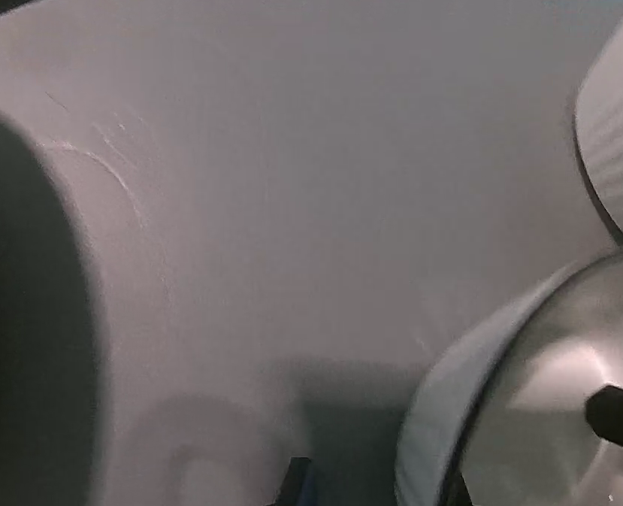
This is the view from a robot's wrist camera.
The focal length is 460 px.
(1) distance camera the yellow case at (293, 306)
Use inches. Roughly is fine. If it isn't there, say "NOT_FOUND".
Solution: NOT_FOUND
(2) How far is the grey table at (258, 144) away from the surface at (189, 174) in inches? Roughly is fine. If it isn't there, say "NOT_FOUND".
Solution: Close to 1 inch.
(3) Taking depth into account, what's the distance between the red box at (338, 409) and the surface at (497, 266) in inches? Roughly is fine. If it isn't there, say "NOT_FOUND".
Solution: NOT_FOUND
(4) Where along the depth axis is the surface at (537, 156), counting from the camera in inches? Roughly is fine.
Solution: The camera is 6 inches from the surface at (537, 156).
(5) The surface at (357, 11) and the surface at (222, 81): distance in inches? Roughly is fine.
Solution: Approximately 2 inches.
